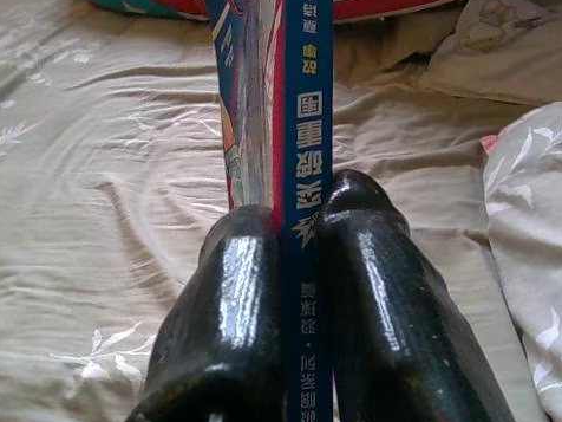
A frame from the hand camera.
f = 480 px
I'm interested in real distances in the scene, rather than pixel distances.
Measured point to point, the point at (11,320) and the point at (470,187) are 536 millimetres apart.
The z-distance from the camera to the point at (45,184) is 625 millimetres.
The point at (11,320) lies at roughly 471 millimetres from the camera.
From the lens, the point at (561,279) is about 397 millimetres away.
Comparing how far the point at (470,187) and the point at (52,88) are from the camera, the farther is the point at (52,88).
